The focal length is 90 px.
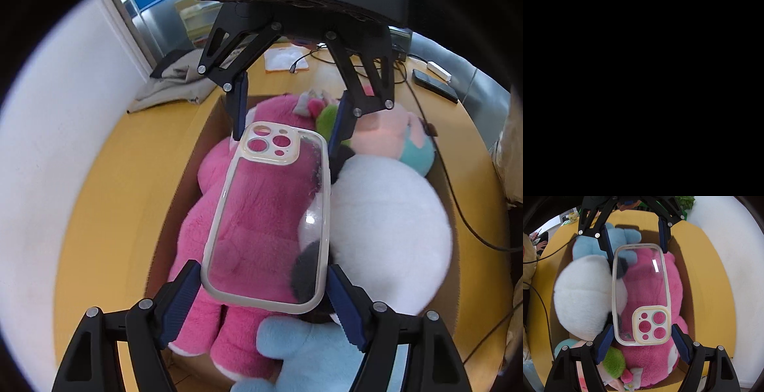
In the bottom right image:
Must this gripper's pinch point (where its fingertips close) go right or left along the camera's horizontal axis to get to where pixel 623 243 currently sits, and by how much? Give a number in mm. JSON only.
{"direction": "left", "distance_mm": 50}

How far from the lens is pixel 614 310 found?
0.422 ft

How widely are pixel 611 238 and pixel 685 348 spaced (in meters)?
0.271

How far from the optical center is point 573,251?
0.606 ft

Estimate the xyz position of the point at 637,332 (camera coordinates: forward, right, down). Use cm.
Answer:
(12.7, -0.7, 4.7)

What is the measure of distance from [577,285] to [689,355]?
16.7 cm

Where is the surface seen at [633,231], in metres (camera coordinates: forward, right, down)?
(0.217, -0.023, -0.195)

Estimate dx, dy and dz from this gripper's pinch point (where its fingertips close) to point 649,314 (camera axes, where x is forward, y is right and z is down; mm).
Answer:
(3, 10, -14)

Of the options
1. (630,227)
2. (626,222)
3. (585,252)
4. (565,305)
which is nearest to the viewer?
(565,305)

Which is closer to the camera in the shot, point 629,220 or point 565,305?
point 565,305

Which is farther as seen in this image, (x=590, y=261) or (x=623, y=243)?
(x=623, y=243)

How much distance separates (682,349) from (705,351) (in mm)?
26

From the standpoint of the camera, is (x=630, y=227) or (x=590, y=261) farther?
(x=630, y=227)

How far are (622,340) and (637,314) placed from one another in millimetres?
45

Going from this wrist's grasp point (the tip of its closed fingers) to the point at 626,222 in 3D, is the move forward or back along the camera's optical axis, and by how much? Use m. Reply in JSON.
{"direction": "forward", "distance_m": 0.252}

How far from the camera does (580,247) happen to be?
0.620 ft

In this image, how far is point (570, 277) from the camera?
0.115 meters

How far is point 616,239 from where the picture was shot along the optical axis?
0.664ft

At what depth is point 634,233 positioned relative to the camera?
0.722 ft

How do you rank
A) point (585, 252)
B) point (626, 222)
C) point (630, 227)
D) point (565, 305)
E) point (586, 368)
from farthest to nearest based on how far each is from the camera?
point (626, 222) > point (630, 227) > point (585, 252) > point (565, 305) > point (586, 368)

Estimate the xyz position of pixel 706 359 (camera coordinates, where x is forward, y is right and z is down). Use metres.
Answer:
(0.060, 0.064, 0.059)

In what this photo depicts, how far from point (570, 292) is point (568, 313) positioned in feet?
0.115

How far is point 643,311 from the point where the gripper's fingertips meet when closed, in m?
0.019

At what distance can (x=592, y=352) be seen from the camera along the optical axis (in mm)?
67

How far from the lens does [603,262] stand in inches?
5.72

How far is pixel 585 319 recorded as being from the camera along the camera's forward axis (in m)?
0.125
